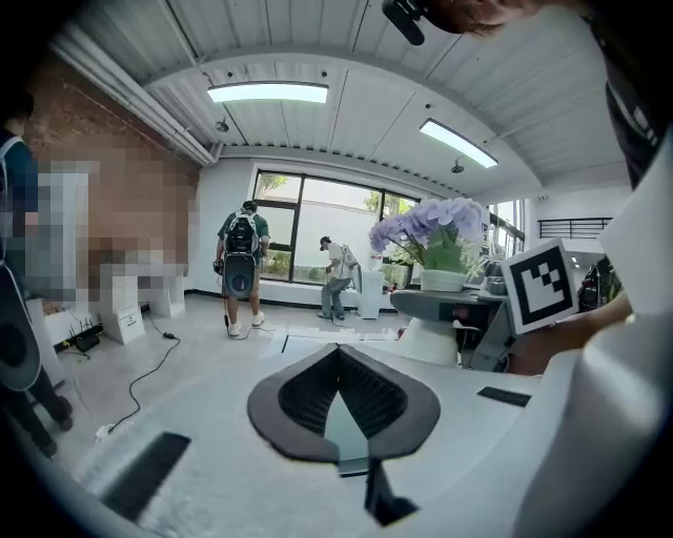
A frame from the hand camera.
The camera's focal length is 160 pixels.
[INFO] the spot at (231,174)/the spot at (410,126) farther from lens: the spot at (231,174)
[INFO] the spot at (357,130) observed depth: 1.9m
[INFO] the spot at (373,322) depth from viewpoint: 2.6m
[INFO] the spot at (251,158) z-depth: 2.4m
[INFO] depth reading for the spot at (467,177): 2.3m
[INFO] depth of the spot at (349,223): 3.1m
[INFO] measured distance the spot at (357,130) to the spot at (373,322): 3.0m
